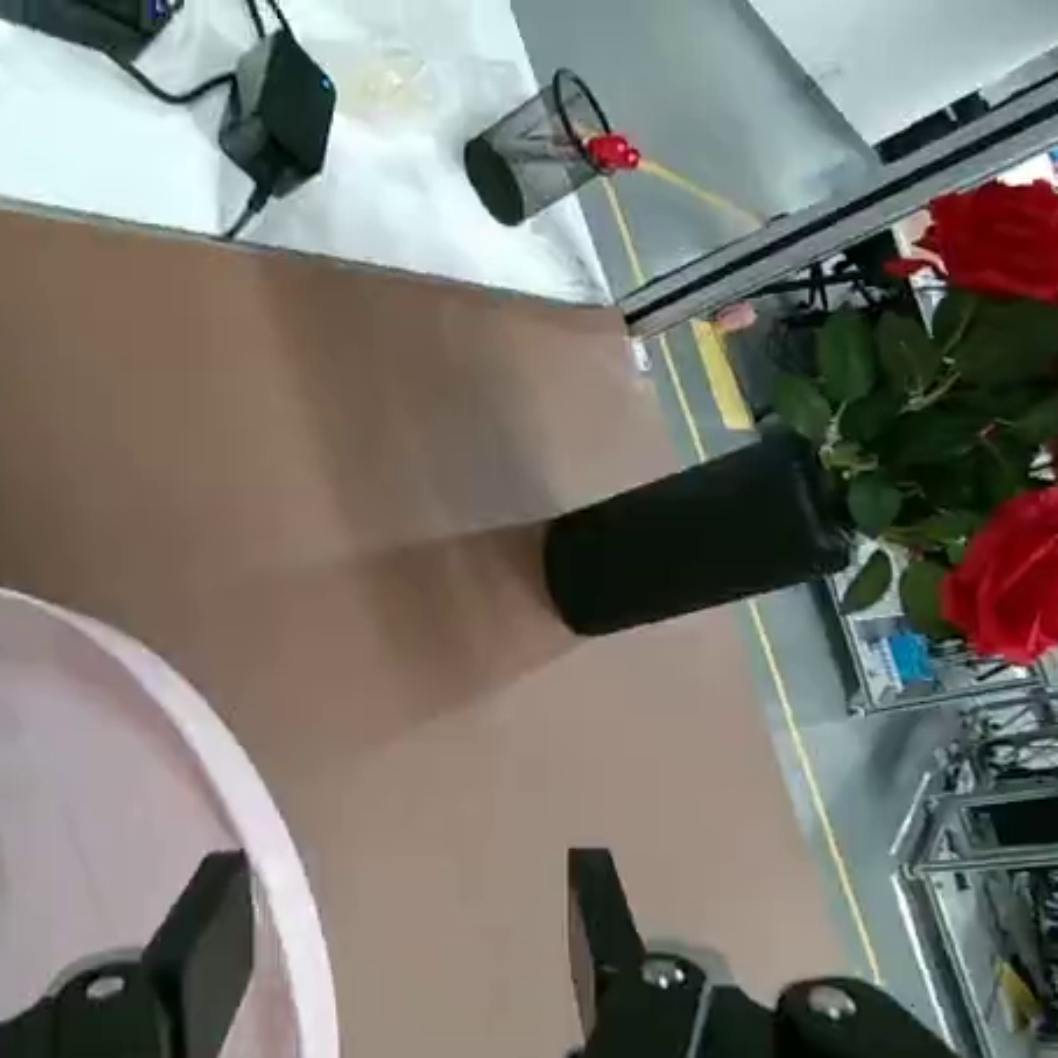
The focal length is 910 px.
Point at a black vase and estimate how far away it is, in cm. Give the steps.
Location: (751, 523)
Opposite edges: (549, 582), (836, 493)
Size in the image = √((836 − 549)² + (582 − 493)²) = 300 px
Physical size ≈ 19.8 cm
Depth = focal length × physical size ÷ size in the image = 910 × 19.8 ÷ 300 = 60.1 cm
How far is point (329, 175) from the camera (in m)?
0.584
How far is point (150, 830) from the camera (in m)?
0.197
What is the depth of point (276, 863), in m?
0.167
